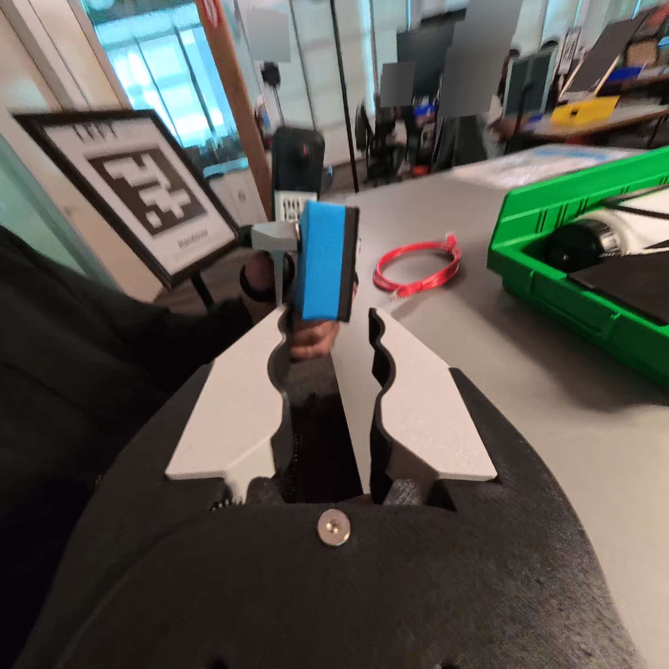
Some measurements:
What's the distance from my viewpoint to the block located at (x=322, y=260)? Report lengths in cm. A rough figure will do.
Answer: 12 centimetres or so.
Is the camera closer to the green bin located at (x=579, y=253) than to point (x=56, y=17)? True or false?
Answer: True.
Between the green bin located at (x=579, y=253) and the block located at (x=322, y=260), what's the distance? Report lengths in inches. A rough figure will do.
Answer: That's roughly 11 inches.
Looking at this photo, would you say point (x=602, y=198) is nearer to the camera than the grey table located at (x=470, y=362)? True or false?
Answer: False.
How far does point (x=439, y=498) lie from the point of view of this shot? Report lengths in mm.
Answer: I'd say 64 millimetres.
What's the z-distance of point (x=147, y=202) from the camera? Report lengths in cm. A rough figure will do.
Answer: It's about 53 centimetres away.
